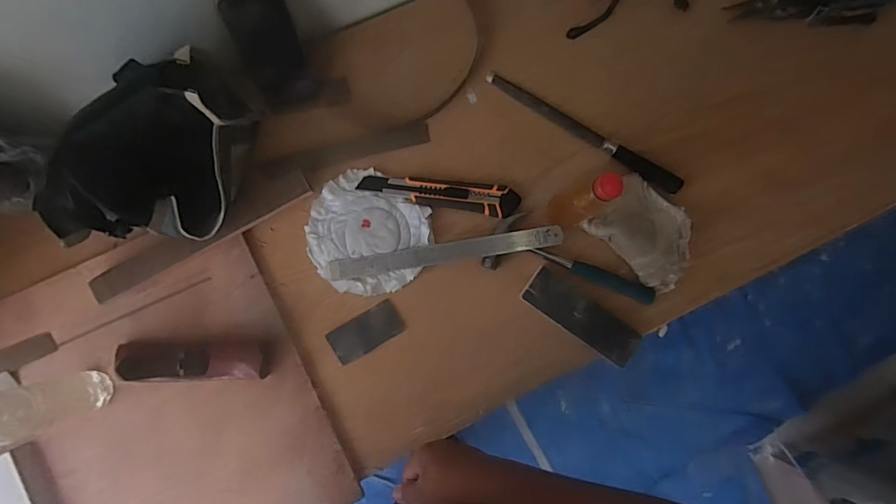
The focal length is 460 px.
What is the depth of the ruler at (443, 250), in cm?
65.9
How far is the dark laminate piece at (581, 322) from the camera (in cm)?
65.6
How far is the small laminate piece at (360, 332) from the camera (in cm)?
65.6
